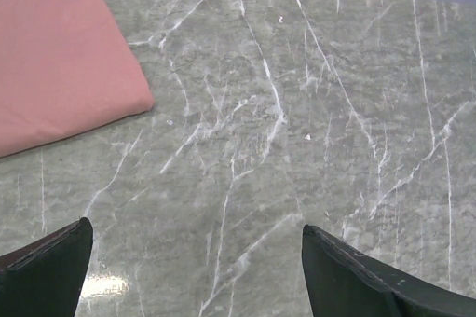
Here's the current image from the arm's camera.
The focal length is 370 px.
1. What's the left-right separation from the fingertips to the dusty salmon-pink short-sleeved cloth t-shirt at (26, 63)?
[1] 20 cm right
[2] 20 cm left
[2] 20 cm left
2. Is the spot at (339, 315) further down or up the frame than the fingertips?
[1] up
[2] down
[2] down
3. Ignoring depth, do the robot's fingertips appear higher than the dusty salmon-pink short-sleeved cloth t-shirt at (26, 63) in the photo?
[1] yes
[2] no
[2] no
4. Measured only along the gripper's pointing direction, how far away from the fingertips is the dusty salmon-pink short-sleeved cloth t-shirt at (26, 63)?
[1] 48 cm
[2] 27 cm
[2] 27 cm
